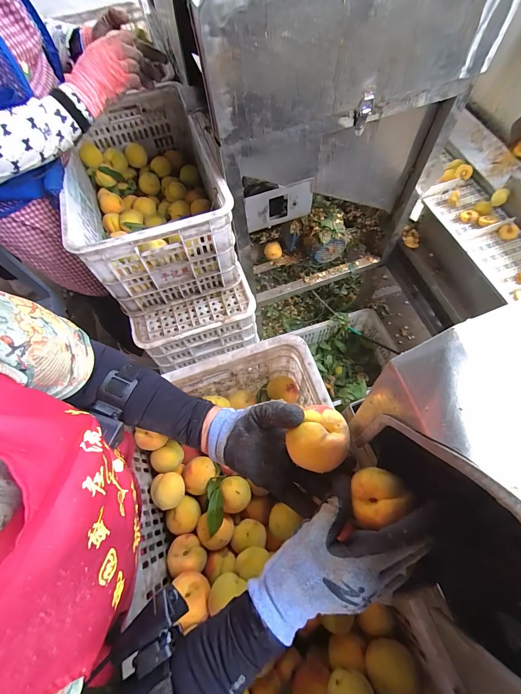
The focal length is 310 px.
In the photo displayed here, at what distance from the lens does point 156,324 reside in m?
0.871

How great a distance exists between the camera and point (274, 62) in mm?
535

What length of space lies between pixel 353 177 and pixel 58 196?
2.465 ft

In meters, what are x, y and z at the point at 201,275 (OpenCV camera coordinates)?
(-0.159, -0.194, 0.834)

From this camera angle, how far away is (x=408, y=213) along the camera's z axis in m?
1.068

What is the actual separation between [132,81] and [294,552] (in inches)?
31.96

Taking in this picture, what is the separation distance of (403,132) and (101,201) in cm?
86.6

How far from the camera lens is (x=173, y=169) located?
97.3 cm

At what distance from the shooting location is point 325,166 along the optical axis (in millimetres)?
814

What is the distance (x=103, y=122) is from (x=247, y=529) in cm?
110.5

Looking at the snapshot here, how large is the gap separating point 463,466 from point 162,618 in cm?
29.4

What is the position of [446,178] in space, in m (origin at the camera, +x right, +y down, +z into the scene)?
(0.812, -0.736, 1.339)

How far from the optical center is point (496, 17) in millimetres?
600

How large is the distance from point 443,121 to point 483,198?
688 millimetres

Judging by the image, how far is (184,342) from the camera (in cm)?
92.1

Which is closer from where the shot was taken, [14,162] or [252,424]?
[252,424]

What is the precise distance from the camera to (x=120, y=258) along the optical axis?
673mm

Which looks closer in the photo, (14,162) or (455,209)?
(14,162)

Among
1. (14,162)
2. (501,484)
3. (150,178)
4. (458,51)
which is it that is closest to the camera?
(501,484)

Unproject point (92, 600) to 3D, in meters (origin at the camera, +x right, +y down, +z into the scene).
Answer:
(-0.131, 0.197, 0.239)

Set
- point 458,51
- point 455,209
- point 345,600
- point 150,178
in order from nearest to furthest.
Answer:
point 345,600
point 458,51
point 150,178
point 455,209

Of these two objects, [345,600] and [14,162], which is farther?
[14,162]

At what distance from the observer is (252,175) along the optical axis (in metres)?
0.732
